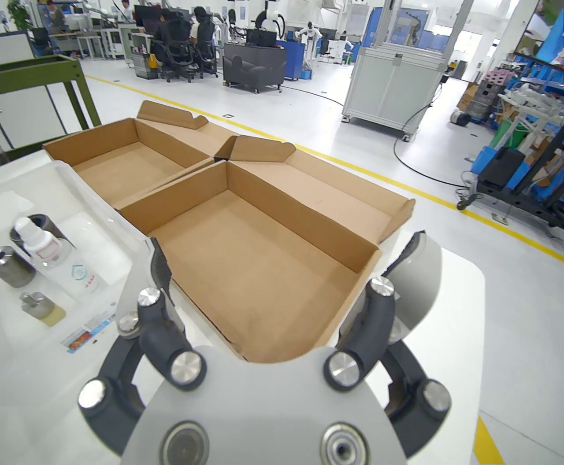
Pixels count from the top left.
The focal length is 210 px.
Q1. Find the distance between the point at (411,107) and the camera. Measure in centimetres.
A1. About 229.2 centimetres.

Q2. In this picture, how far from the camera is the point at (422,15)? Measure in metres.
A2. About 2.328 metres.

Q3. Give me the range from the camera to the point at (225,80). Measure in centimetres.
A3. About 377.9 centimetres.

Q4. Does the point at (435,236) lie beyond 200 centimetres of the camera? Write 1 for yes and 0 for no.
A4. 0

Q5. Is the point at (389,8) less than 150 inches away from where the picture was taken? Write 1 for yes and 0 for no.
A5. 1

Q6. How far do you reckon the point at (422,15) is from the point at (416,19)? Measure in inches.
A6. About 21.8 inches.

